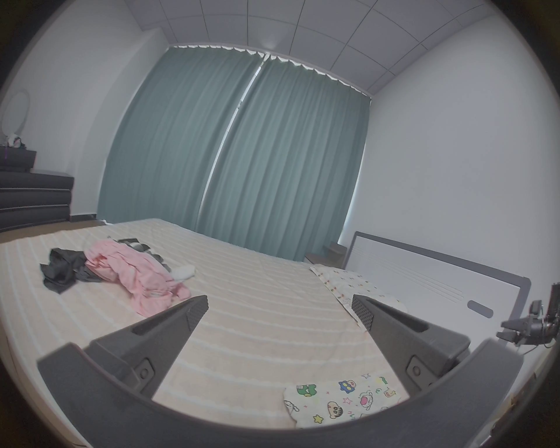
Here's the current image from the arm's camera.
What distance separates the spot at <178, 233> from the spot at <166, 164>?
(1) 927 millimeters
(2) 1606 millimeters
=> (1)
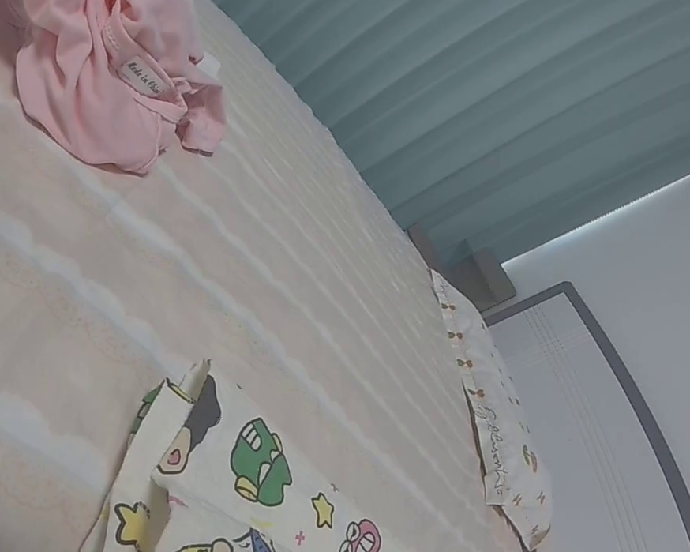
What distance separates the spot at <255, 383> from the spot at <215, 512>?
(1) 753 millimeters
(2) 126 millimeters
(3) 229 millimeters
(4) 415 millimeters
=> (2)
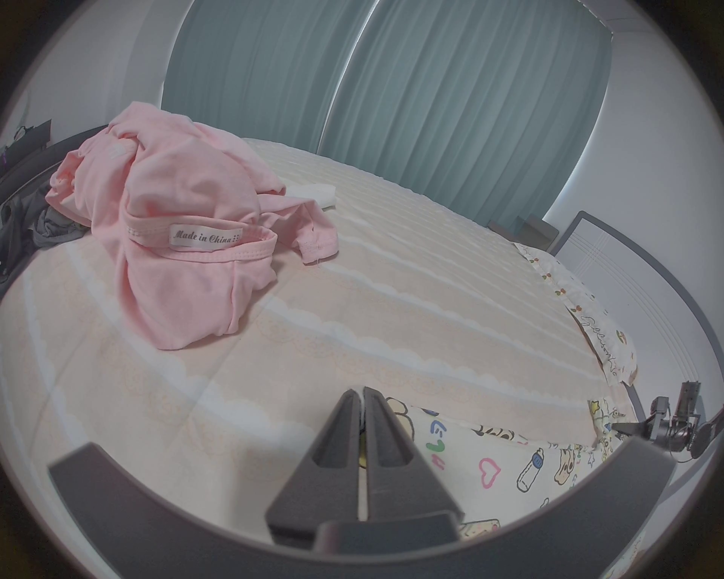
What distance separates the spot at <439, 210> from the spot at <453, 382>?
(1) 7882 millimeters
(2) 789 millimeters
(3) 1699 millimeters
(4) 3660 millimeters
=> (2)
